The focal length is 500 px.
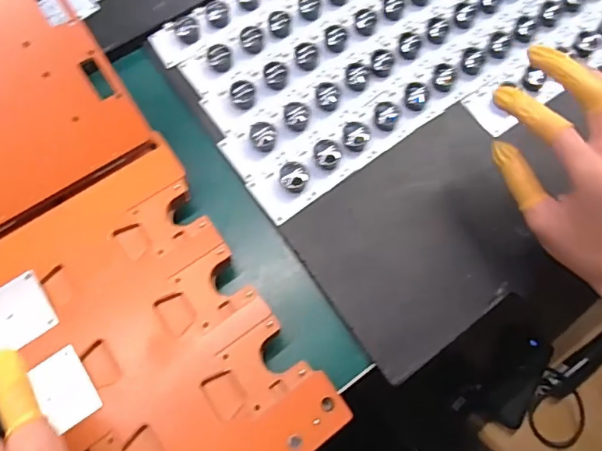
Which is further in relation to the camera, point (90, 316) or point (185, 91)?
point (185, 91)

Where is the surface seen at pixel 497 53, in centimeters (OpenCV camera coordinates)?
(17.8, -15.8, 44.0)

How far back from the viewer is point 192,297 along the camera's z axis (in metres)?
0.35

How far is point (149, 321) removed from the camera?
341mm

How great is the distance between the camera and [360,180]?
0.40 metres

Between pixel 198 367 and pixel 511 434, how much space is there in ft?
2.31

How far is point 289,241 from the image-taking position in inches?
15.48

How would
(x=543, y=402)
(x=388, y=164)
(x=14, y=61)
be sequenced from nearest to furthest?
1. (x=14, y=61)
2. (x=388, y=164)
3. (x=543, y=402)

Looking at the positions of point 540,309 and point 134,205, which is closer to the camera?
point 134,205

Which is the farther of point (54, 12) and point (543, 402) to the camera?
point (543, 402)

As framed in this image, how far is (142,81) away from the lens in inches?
16.97

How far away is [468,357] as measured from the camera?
0.86m

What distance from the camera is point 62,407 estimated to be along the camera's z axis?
31.8 cm

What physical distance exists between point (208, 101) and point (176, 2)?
0.11m

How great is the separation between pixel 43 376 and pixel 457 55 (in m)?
0.41

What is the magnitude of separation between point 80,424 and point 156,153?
0.18m

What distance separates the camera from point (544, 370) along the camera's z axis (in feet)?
2.85

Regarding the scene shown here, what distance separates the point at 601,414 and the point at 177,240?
817mm

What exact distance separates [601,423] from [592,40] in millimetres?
683

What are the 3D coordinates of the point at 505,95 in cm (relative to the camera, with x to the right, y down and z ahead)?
(13.7, -8.8, 32.8)

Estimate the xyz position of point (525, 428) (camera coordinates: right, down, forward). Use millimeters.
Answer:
(365, 325, 864)

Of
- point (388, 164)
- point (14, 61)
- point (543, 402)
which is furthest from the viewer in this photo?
point (543, 402)

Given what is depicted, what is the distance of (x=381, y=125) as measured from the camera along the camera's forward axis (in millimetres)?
418
